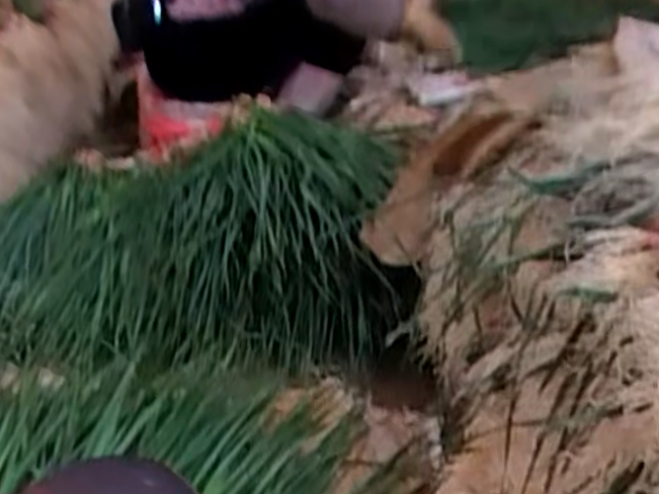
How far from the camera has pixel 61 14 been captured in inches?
74.72

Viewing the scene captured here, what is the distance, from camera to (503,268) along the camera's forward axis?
2.792ft

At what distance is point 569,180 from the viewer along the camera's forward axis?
70.0 centimetres

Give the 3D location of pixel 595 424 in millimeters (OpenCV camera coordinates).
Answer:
(184, 123, 546)

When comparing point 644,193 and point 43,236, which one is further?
point 43,236

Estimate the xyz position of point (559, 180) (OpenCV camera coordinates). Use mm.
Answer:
(207, -60, 709)

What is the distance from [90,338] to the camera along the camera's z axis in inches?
45.43

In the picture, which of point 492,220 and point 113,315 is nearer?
point 492,220

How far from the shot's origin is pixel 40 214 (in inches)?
53.74

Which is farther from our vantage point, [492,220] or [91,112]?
[91,112]

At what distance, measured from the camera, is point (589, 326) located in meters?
0.608

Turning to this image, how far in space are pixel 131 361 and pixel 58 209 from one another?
392mm

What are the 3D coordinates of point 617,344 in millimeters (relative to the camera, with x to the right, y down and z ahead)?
(205, 69, 561)

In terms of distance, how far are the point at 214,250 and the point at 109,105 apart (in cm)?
96.2

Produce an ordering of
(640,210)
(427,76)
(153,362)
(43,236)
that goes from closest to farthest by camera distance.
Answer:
(640,210) < (153,362) < (43,236) < (427,76)

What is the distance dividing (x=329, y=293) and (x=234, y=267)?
0.511 feet

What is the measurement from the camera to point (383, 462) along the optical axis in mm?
969

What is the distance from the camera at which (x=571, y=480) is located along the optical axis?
57.3cm

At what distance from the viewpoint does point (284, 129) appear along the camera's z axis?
1.435 meters

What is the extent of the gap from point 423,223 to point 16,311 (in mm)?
634

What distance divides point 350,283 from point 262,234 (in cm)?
15.6

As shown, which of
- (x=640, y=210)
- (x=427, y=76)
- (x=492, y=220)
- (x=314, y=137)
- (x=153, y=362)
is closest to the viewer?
(x=640, y=210)

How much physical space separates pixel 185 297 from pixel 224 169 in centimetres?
22.7
